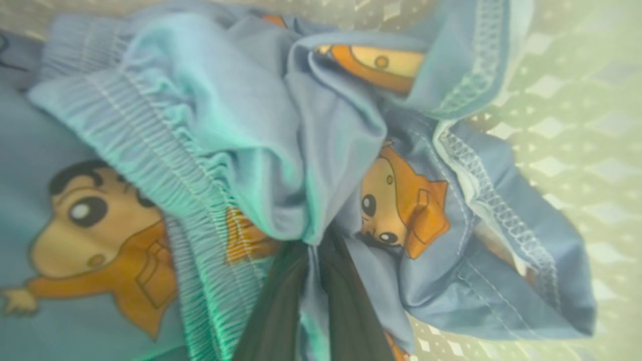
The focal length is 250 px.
Operator: is the spot at x=317, y=195 further away than 50 millimetres from cam
Robot: yes
Operator: How far is the spot at x=317, y=195 located from the spot at x=335, y=178?
Robot: 8 millimetres
Operator: What's the depth of the spot at x=335, y=178 in this frame?
Robot: 80 millimetres
